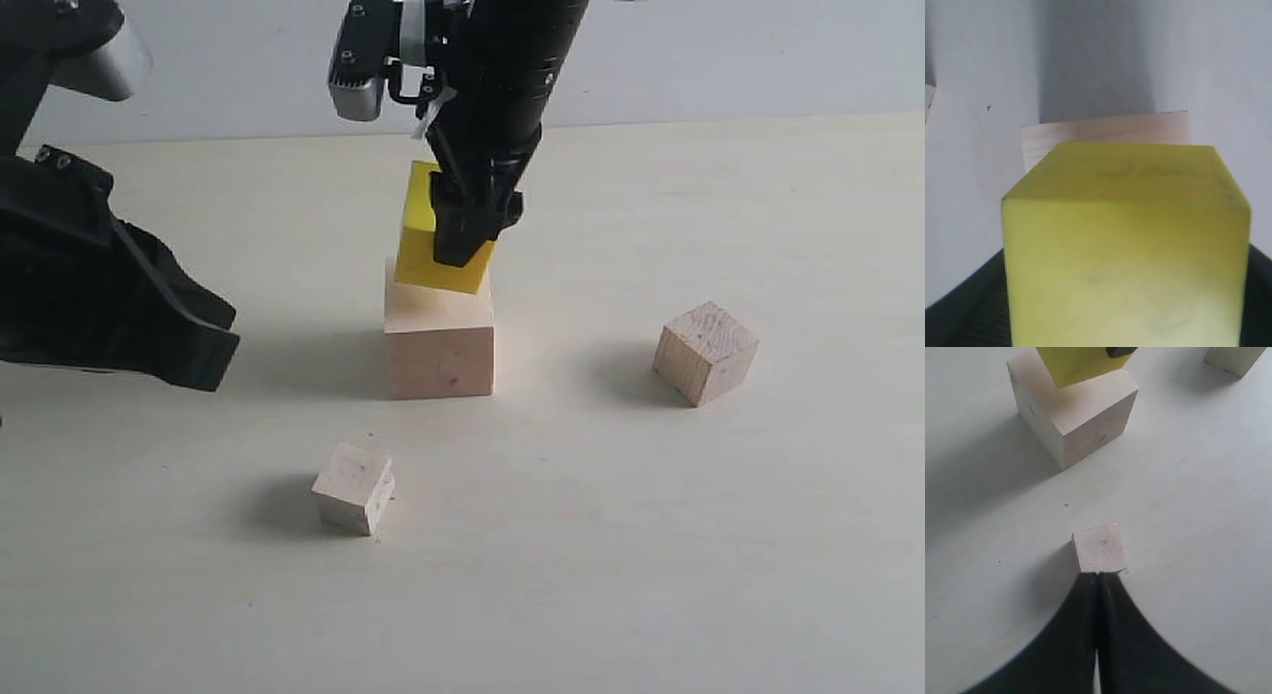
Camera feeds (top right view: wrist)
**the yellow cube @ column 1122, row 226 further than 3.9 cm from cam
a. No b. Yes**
b.

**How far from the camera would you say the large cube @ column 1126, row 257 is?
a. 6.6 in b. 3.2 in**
b.

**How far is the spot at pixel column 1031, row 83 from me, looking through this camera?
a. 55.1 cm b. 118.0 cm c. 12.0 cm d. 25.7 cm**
d.

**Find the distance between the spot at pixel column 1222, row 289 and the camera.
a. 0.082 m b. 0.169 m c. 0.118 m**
a.

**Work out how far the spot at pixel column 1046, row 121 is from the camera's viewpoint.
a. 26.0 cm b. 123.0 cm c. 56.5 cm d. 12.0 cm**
a.

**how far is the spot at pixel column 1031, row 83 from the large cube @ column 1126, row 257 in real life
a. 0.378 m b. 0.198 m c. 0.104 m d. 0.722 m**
b.

